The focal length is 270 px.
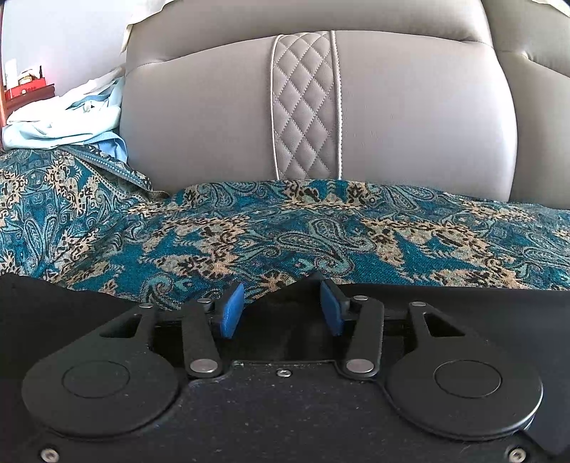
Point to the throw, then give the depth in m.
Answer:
[285,232], 0.247 m

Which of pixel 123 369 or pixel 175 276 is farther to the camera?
pixel 175 276

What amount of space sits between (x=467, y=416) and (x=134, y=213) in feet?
1.30

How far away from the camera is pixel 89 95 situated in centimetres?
44.8

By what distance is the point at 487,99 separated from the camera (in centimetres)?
26.3

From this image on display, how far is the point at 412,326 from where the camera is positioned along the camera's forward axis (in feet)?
0.25

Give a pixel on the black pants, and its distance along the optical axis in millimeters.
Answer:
[71, 303], 148 millimeters

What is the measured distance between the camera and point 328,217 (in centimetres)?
26.9

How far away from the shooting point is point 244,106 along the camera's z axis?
32.8cm

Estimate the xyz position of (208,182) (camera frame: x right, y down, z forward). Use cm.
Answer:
(-11.0, -6.1, 37.5)

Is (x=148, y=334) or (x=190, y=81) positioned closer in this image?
(x=148, y=334)

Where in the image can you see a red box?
(27, 88)

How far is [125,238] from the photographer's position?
0.880 feet

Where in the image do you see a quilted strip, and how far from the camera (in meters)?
[305,103], 0.308 meters

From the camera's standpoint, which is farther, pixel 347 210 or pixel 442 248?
pixel 347 210

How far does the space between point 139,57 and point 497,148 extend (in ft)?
2.08

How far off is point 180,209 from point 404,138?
31.1cm

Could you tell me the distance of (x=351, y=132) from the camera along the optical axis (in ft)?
1.01

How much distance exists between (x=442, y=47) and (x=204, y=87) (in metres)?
0.36

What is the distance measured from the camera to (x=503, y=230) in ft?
0.66

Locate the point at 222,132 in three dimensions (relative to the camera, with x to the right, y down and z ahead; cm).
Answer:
(-8.5, -12.7, 34.5)
